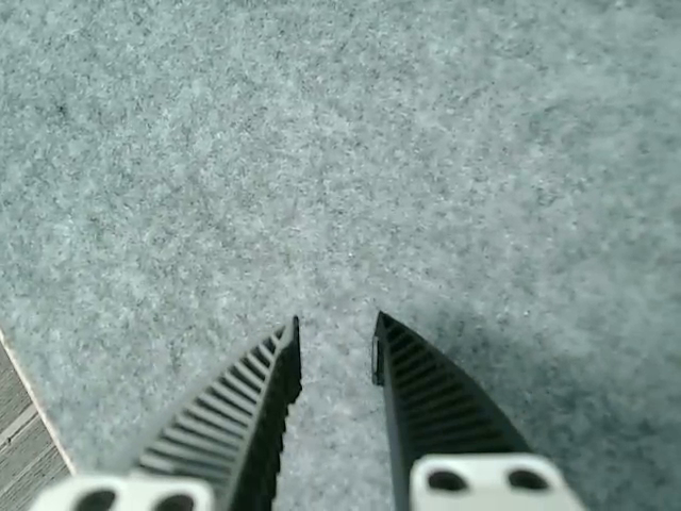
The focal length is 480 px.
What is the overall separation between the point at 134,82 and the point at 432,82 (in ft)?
0.39

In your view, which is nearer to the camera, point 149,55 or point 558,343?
point 558,343

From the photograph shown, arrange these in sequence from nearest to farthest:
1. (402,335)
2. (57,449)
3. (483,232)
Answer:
(402,335)
(483,232)
(57,449)

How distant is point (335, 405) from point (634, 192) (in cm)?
10.9

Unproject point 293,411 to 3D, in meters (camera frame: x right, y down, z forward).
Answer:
(-0.015, 0.049, 0.153)

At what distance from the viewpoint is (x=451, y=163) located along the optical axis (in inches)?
6.08

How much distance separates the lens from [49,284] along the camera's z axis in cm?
18.5

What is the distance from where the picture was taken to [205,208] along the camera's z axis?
6.86 inches

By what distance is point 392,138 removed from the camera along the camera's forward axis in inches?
6.35

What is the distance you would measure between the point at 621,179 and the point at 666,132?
0.02 meters

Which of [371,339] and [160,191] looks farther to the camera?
[160,191]

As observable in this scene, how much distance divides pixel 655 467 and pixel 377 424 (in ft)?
0.24

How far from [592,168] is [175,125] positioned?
0.480 feet

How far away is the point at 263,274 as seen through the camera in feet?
0.54

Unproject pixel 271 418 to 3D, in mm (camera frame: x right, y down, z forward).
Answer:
(-13, 32, 96)

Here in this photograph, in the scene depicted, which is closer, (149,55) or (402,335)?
(402,335)

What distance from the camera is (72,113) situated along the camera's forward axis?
0.20 metres

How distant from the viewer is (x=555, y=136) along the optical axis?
0.485ft

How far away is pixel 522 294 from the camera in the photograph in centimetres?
14.2

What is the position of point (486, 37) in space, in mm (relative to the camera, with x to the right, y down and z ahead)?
(49, -73, 160)

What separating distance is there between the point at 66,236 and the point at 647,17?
0.22 meters

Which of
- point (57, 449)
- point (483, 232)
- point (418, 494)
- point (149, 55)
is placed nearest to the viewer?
point (418, 494)

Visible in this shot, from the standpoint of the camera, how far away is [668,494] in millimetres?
124
